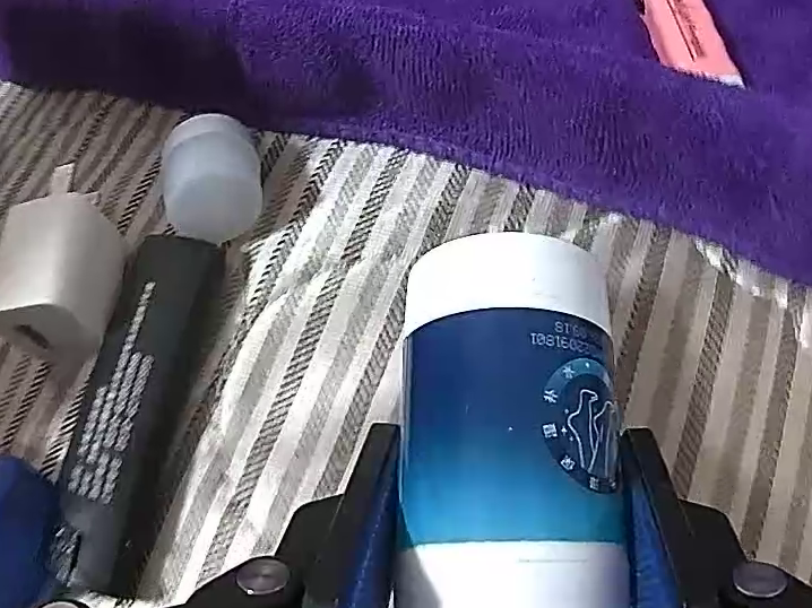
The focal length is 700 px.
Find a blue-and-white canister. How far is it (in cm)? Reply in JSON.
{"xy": [512, 564], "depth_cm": 8.3}
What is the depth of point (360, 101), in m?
0.149
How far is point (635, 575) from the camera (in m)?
0.092
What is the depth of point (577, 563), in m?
0.085
